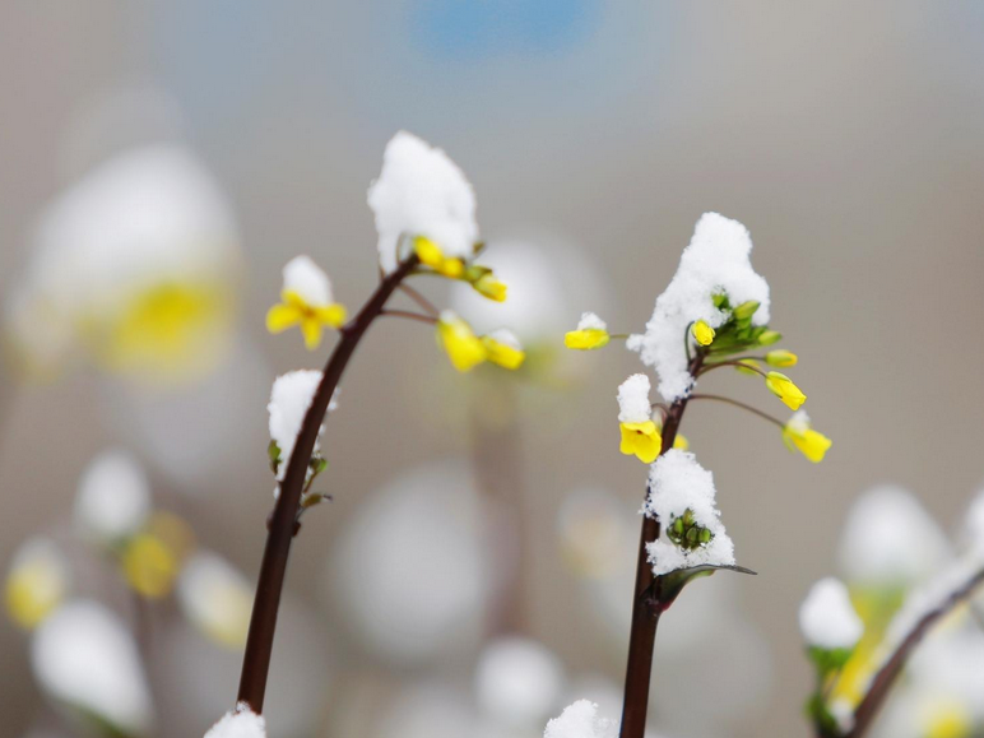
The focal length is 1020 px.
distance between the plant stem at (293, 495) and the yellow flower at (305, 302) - 29 mm.
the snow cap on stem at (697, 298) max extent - 29 mm.
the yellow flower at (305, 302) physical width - 13 mm.
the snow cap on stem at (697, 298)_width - 16 mm.
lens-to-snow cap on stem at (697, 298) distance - 158 mm.
